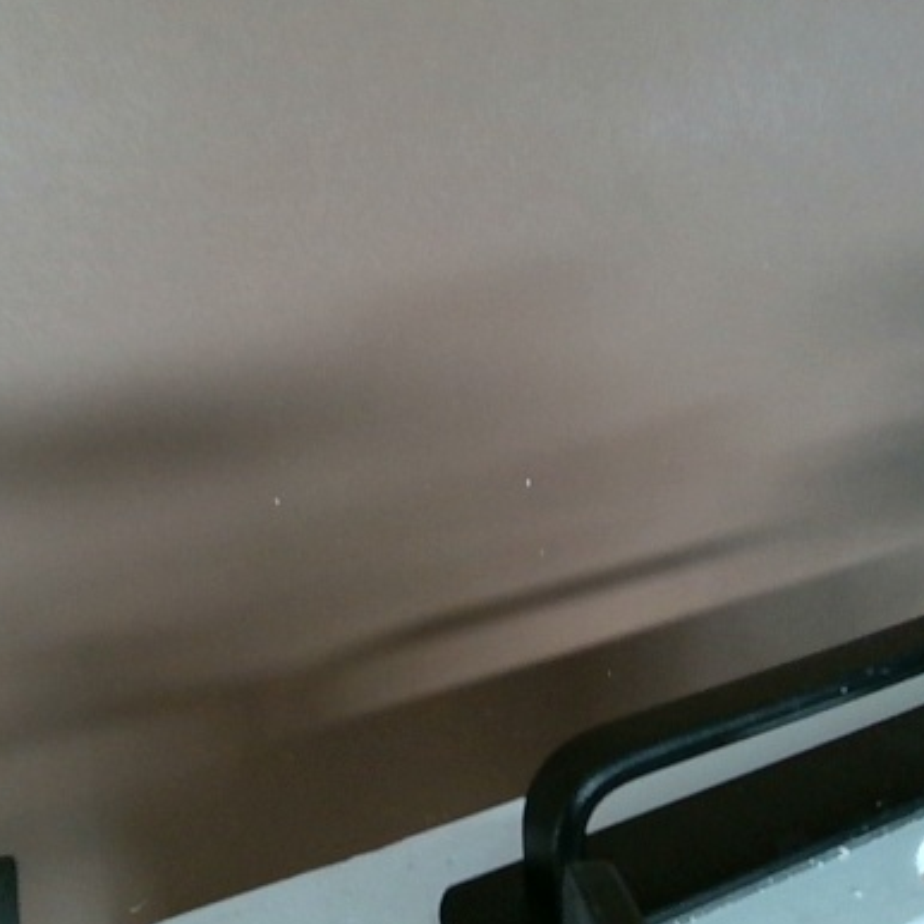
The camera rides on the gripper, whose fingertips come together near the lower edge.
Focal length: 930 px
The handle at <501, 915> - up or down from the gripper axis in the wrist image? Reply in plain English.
It's down.
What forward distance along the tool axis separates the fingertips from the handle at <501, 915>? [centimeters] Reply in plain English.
I'd say 3.1 centimeters.
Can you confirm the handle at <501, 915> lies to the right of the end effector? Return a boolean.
true
